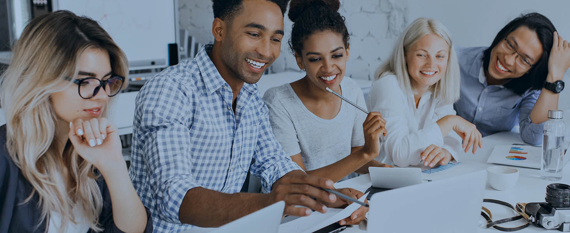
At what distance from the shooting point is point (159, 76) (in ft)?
4.27

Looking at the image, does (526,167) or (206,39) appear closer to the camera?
(526,167)

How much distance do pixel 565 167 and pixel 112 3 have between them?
2.84 m

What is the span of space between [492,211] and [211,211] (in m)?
0.69

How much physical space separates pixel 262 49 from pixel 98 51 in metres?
0.47

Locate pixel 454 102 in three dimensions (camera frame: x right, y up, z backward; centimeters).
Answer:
(64, 5, -206)

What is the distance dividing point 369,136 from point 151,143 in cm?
62

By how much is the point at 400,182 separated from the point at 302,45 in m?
0.62

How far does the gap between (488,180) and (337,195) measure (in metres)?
0.70

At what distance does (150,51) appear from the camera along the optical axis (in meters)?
3.77

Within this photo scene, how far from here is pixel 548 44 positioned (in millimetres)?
2119

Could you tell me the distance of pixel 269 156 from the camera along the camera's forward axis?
4.94ft

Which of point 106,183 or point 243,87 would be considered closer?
point 106,183

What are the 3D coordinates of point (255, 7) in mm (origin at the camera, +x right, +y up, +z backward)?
(-77, 282, -1412)

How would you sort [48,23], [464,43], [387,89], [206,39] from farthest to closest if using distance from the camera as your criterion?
[206,39]
[464,43]
[387,89]
[48,23]

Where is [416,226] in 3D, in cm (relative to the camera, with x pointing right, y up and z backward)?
(22, -18, -91)

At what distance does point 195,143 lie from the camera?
1.34 meters

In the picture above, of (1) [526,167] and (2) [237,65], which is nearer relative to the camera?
(2) [237,65]

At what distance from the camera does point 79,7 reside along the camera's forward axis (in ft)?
11.0

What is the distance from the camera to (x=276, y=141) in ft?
5.10

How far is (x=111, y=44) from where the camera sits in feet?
3.62

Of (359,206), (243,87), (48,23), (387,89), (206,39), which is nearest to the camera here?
(48,23)

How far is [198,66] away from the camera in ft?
4.51
